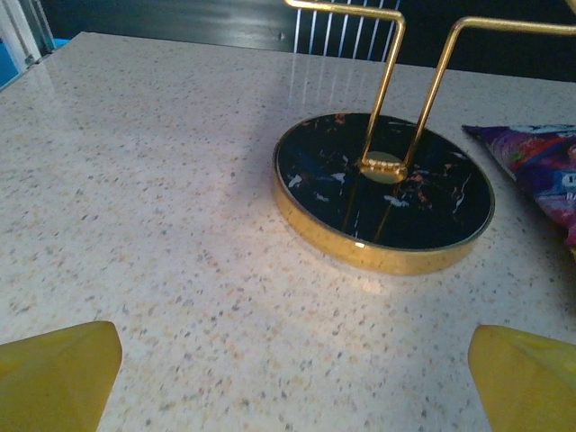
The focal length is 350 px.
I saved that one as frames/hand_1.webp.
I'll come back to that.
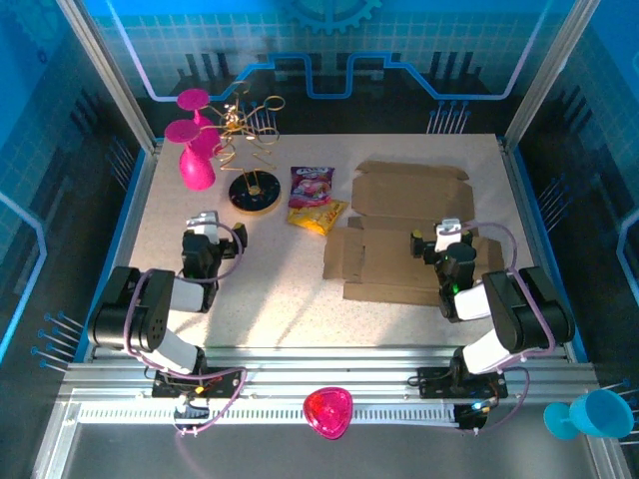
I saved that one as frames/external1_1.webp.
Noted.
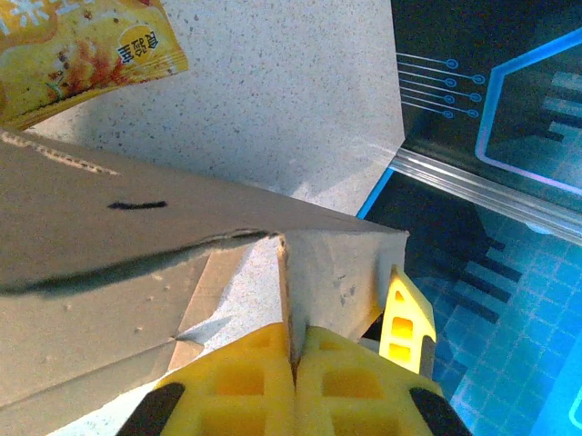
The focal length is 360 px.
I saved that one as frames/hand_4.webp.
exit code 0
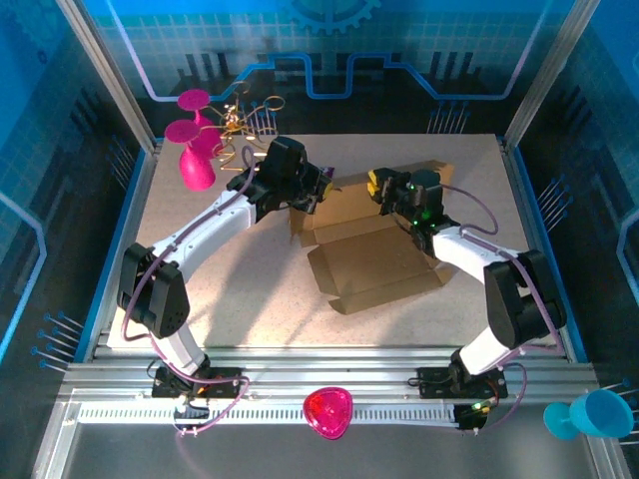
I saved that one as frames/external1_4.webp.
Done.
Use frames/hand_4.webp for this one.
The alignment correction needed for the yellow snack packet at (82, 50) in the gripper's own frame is 118 mm left and 67 mm up.
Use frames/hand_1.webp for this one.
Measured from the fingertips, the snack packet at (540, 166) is 249 mm away.
